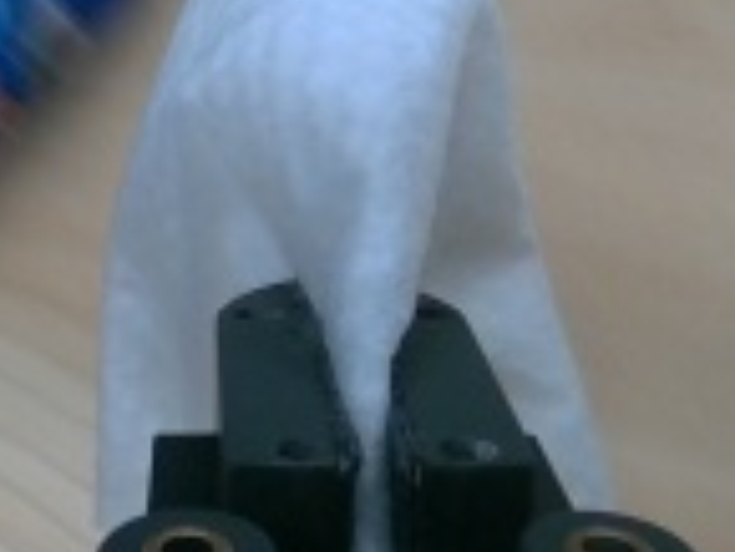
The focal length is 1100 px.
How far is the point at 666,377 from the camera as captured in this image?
170 millimetres

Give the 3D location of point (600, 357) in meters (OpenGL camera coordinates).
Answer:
(0.035, -0.013, -0.174)

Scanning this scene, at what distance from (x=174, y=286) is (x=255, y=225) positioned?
0.017 metres

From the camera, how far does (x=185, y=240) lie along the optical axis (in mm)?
116

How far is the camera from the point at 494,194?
0.384 feet

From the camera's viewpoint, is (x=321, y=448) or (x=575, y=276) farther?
(x=575, y=276)

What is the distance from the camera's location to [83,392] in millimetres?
176

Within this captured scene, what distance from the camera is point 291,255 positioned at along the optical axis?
0.332 feet

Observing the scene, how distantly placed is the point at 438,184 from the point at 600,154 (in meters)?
0.109

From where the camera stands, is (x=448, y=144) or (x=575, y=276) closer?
(x=448, y=144)

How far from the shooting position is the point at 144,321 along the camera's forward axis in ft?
0.404

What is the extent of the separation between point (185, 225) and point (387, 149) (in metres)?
0.029

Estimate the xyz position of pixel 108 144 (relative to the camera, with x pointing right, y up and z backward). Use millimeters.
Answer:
(-52, 26, -217)

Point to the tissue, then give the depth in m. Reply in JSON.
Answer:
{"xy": [337, 134], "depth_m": 0.099}

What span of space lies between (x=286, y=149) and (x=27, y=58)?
11.8 cm

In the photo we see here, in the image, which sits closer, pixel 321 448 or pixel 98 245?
pixel 321 448

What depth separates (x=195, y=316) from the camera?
0.115 metres

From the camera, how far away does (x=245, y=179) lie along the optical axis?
10.7 cm
